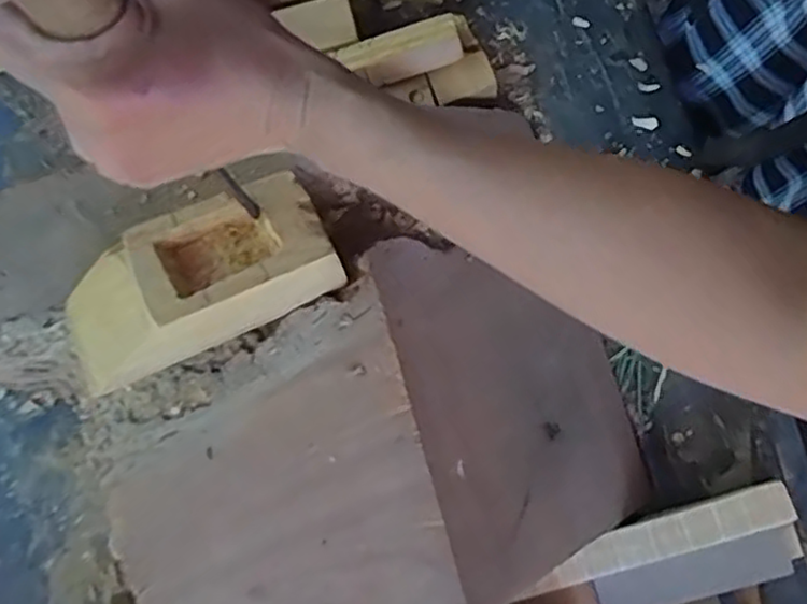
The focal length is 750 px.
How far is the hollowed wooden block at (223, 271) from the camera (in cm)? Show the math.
Edges: (69, 333), (321, 222)
True span ≈ 15.4 cm
Apparent span = √((321 − 69)² + (333 − 222)²) = 275 px
Depth = focal length × true span / apparent span = 750 × 15.4 / 275 = 42.0 cm
